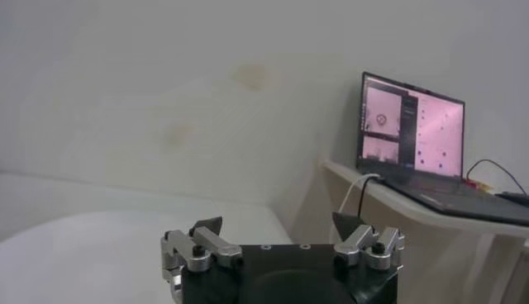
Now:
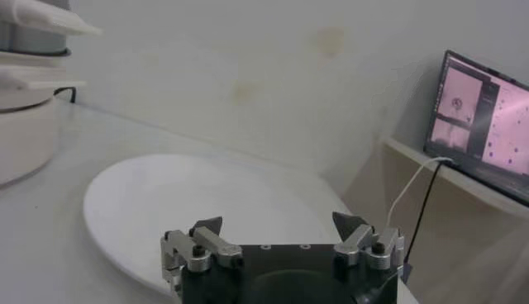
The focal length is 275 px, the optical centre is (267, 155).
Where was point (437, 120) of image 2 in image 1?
[366, 137]
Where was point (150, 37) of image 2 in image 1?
[67, 94]
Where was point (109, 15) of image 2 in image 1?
[19, 77]
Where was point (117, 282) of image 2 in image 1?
out of view
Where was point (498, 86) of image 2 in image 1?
[416, 98]
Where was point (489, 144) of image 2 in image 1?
[419, 152]
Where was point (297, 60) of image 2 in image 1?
[222, 98]
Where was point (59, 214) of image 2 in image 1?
out of view
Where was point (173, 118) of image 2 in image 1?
[104, 171]
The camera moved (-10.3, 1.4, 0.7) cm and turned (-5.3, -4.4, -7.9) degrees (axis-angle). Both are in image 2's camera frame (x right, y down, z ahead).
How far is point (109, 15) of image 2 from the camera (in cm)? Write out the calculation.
In image 1: (19, 77)
Lens distortion: small
Corrected for the turn = (19, 77) rotated by (5.3, 4.4, 7.9) degrees = (61, 23)
Parallax in x = 61 - 109 = -48 px
Pixels from centre = 61 - 267 = -206 px
Depth = (focal length * move right - pixels from centre * move ahead) / parallax = (275 * (-10.3) - (-206) * 0.7) / (-48) = (-2832.5 - (-144.2)) / (-48) = -2688.3 / (-48) = 56.0 cm
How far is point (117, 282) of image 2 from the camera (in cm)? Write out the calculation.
In image 1: out of view, so can't triangulate
Estimated depth ≈ 23.5 cm
